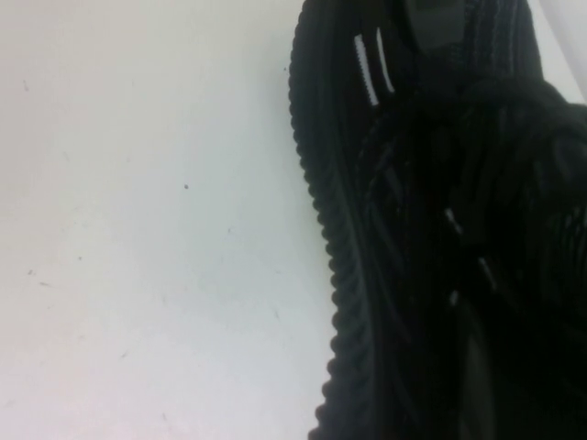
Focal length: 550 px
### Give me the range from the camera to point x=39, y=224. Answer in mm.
That's 364 millimeters.

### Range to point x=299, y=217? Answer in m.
The camera is 0.461 meters from point x=299, y=217.

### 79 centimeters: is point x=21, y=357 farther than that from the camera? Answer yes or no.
No.

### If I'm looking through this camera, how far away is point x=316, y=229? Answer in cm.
46.4 centimeters or so.

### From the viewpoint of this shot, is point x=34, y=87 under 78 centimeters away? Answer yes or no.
Yes.

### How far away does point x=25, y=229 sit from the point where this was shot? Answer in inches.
Looks like 14.1 inches.

